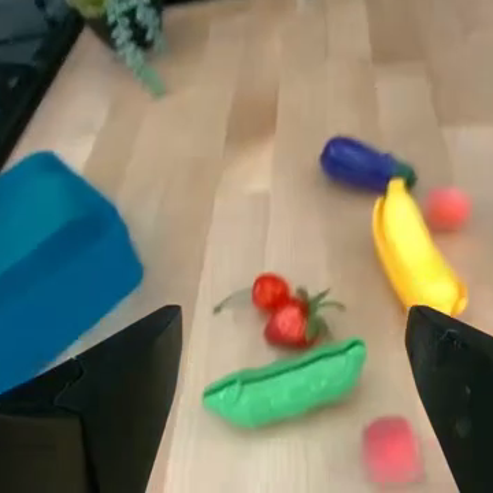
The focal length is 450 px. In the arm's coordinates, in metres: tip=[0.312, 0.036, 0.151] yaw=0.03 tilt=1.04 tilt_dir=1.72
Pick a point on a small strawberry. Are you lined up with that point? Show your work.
Small strawberry: at (297, 327)
Going straight down, the gripper lands at: (337, 471)
Error right in the picture ≈ -0.014 m
Error up in the picture ≈ 0.072 m
Picture right, in the arm's axes = (cos(yaw), sin(yaw)) = (cos(0.03), sin(0.03)) = (1.000, 0.030)
Picture up, in the arm's axes = (-sin(yaw), cos(yaw)) = (-0.030, 1.000)
Move = error right × picture right + error up × picture up = -0.014 × (1.000, 0.030) + 0.072 × (-0.030, 1.000) = (-0.016, 0.072) m
Goal = tip + move = (0.312, 0.036) + (-0.016, 0.072) = (0.296, 0.108) m
Distance to move = √((-0.016)² + 0.072²) = 0.074 m
Lined up (within 0.02 m)? 0.074 ≥ 0.02, so no
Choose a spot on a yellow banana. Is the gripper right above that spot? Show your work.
Yellow banana: at (425, 281)
Going straight down, the gripper lands at: (337, 471)
Error right in the picture ≈ 0.060 m
Error up in the picture ≈ 0.088 m
Picture right, in the arm's axes = (cos(yaw), sin(yaw)) = (cos(0.03), sin(0.03)) = (1.000, 0.030)
Picture up, in the arm's axes = (-sin(yaw), cos(yaw)) = (-0.030, 1.000)
Move = error right × picture right + error up × picture up = 0.060 × (1.000, 0.030) + 0.088 × (-0.030, 1.000) = (0.057, 0.090) m
Goal = tip + move = (0.312, 0.036) + (0.057, 0.090) = (0.369, 0.126) m
Distance to move = √(0.057² + 0.090²) = 0.107 m
Lined up (within 0.02 m)? 0.107 ≥ 0.02, so no
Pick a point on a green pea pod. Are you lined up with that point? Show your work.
Green pea pod: at (260, 396)
Going straight down, the gripper lands at: (337, 471)
Error right in the picture ≈ -0.035 m
Error up in the picture ≈ 0.033 m
Picture right, in the arm's axes = (cos(yaw), sin(yaw)) = (cos(0.03), sin(0.03)) = (1.000, 0.030)
Picture up, in the arm's axes = (-sin(yaw), cos(yaw)) = (-0.030, 1.000)
Move = error right × picture right + error up × picture up = -0.035 × (1.000, 0.030) + 0.033 × (-0.030, 1.000) = (-0.036, 0.032) m
Goal = tip + move = (0.312, 0.036) + (-0.036, 0.032) = (0.276, 0.068) m
Distance to move = √((-0.036)² + 0.032²) = 0.048 m
Lined up (within 0.02 m)? 0.048 ≥ 0.02, so no
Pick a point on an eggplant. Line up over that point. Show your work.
Eggplant: at (360, 166)
Going straight down, the gripper lands at: (337, 471)
Error right in the picture ≈ 0.040 m
Error up in the picture ≈ 0.197 m
Picture right, in the arm's axes = (cos(yaw), sin(yaw)) = (cos(0.03), sin(0.03)) = (1.000, 0.030)
Picture up, in the arm's axes = (-sin(yaw), cos(yaw)) = (-0.030, 1.000)
Move = error right × picture right + error up × picture up = 0.040 × (1.000, 0.030) + 0.197 × (-0.030, 1.000) = (0.034, 0.198) m
Goal = tip + move = (0.312, 0.036) + (0.034, 0.198) = (0.346, 0.234) m
Distance to move = √(0.034² + 0.198²) = 0.201 m
Lined up before the move (within 0.02 m)? 0.201 ≥ 0.02, so no
